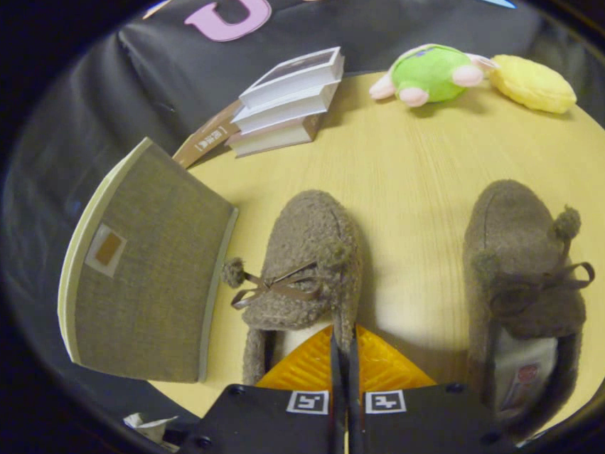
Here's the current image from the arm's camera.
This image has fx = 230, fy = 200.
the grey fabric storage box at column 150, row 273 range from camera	19.6 centimeters
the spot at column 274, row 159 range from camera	36.0 centimeters
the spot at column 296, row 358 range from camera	10.2 centimeters
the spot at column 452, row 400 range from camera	4.4 centimeters
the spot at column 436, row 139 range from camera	24.2 centimeters
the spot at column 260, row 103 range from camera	34.3 centimeters
